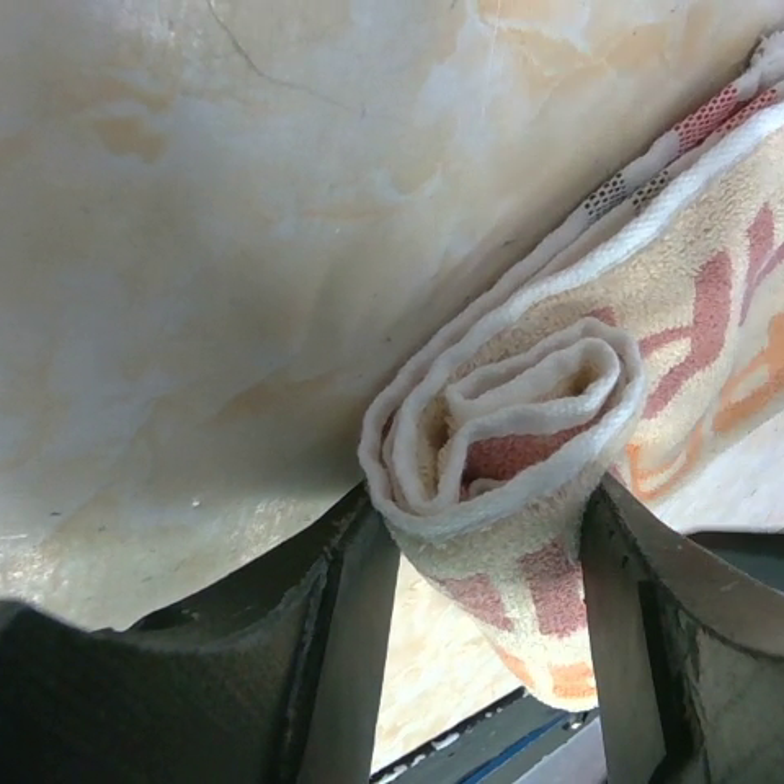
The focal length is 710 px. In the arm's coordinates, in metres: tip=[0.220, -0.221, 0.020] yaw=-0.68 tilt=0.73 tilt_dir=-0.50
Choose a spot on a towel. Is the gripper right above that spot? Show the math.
Towel: at (654, 334)
Going straight down, the gripper lands at: (485, 483)
Error right in the image ≈ 0.042 m
Error up in the image ≈ 0.023 m
Image right, in the arm's axes = (cos(yaw), sin(yaw)) = (cos(-0.68), sin(-0.68)) = (0.778, -0.629)
Image up, in the arm's axes = (-sin(yaw), cos(yaw)) = (0.629, 0.778)
Move = error right × image right + error up × image up = 0.042 × (0.778, -0.629) + 0.023 × (0.629, 0.778) = (0.047, -0.009) m
Target = tip + move = (0.220, -0.221) + (0.047, -0.009) = (0.267, -0.230) m
Length of the move = √(0.047² + (-0.009)²) = 0.048 m
Lined up (within 0.02 m)? 0.048 ≥ 0.02, so no
